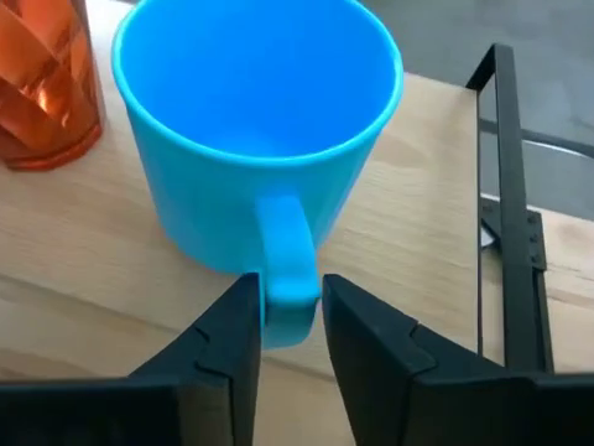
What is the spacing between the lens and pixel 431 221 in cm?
21.3

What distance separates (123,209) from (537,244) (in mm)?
369

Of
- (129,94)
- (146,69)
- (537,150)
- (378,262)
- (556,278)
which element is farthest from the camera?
(537,150)

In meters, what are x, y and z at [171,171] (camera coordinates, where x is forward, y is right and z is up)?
(0.115, -0.037, 0.015)

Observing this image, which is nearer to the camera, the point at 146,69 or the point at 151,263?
the point at 146,69

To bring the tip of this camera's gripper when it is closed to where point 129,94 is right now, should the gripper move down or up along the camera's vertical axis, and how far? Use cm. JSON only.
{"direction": "up", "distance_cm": 5.3}

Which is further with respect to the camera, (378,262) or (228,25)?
(378,262)

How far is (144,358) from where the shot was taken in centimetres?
29.5

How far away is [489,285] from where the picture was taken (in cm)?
20.1

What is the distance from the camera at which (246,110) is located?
17.7cm

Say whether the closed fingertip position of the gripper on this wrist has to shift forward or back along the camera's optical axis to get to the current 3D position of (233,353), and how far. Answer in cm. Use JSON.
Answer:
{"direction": "back", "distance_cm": 4.7}

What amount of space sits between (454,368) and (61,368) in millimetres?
307

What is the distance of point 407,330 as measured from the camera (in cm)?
7.6

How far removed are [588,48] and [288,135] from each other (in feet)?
8.43

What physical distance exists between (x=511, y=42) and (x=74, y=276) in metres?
2.42

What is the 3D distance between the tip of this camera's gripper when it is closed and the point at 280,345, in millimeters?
19

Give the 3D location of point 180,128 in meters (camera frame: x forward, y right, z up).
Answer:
(0.163, -0.049, 0.039)

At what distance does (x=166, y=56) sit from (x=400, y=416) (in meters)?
0.13

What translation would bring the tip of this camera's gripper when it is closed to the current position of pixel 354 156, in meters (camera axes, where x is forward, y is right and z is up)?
(0.004, 0.015, 0.037)

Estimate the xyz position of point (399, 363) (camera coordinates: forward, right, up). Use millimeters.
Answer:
(66, 16, -23)

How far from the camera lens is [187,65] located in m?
0.15

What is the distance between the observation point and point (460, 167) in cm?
23.4

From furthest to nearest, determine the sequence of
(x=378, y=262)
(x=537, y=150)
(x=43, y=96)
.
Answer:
(x=537, y=150) > (x=378, y=262) > (x=43, y=96)

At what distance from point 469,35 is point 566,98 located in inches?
21.22

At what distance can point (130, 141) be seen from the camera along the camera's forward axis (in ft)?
0.69

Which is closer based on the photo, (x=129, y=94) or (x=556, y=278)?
(x=129, y=94)

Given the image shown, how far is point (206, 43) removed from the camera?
0.490 feet
